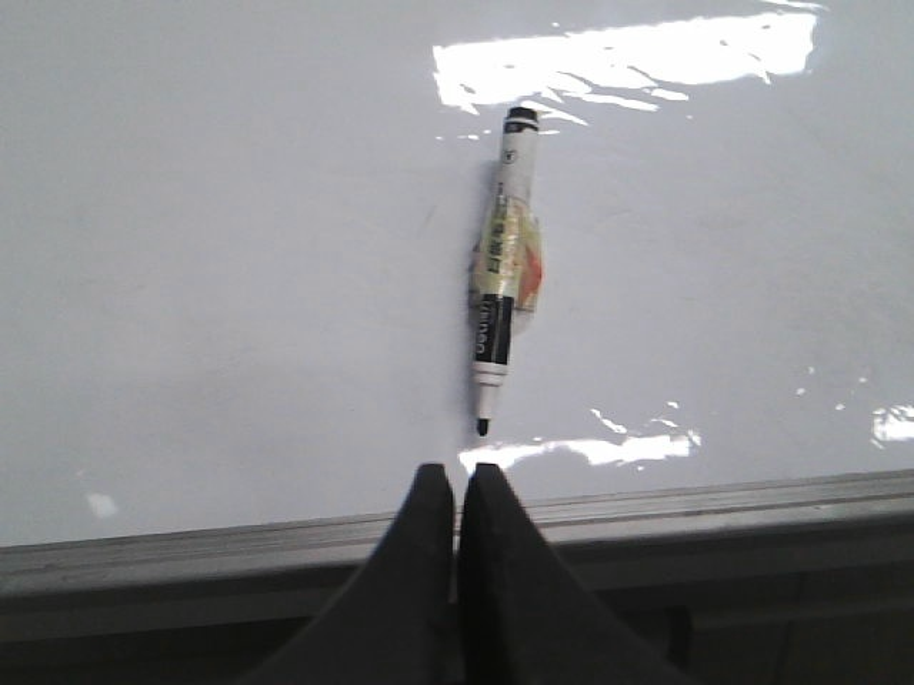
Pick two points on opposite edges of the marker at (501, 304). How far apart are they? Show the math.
Actual span: about 12.8 cm
Edges: (477, 426), (538, 121)
Span in pixels = sqrt((538 - 477)^2 + (426 - 121)^2) = 311 px
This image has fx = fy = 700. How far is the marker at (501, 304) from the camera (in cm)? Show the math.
Distance from the camera = focal length * actual span / span in pixels = 700 * 12.8 / 311 = 28.8 cm
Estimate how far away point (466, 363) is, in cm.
30.2
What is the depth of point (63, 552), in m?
0.281
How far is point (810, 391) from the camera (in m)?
0.308
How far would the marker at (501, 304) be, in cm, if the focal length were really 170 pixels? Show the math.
Distance from the camera = focal length * actual span / span in pixels = 170 * 12.8 / 311 = 7.0 cm
